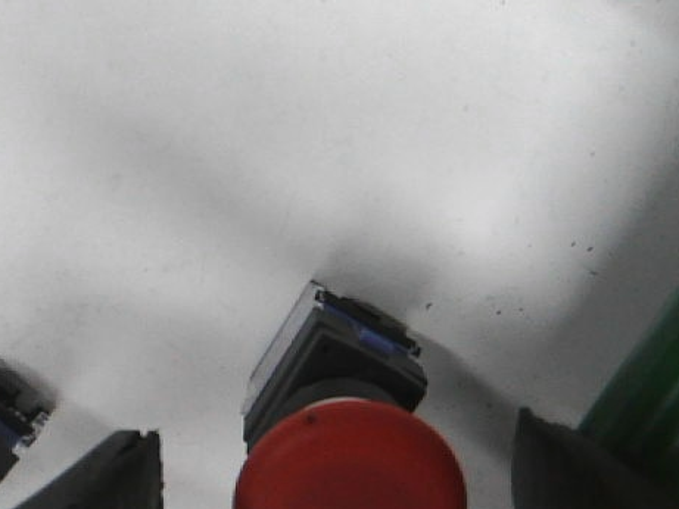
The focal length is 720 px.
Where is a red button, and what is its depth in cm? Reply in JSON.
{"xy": [351, 496], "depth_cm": 11.5}
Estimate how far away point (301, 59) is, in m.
0.169
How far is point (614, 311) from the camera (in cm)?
19.2
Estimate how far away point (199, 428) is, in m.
0.193
